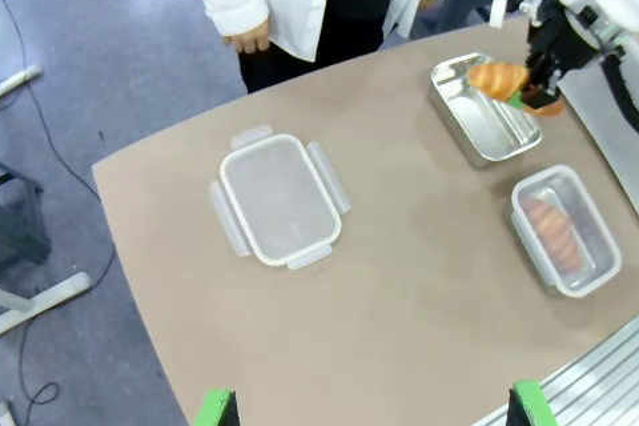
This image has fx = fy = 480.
Input: To set a block down between the croissant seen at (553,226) and the lid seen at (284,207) in the image, which side of the lid should it go on, right or left?
Output: right
Input: If the photo were flipped horizontally, which side would the croissant be on, right or left?
Output: left
